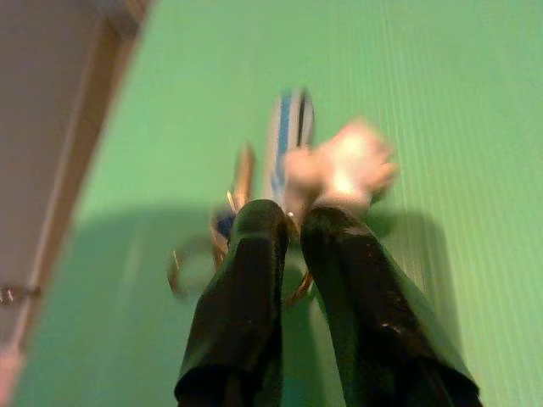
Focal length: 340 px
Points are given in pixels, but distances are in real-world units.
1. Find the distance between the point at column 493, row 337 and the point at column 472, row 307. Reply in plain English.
I'd say 0.9 cm.
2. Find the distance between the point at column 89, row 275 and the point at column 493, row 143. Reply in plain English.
I'd say 15.9 cm.
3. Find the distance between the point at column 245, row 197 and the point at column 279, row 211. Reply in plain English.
I'd say 3.0 cm.
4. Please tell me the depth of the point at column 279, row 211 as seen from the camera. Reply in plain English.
The depth is 10.0 cm.
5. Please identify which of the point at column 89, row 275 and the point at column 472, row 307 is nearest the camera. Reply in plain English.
The nearer one is the point at column 472, row 307.
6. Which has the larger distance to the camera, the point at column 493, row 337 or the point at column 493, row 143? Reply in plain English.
The point at column 493, row 143 is the more distant one.
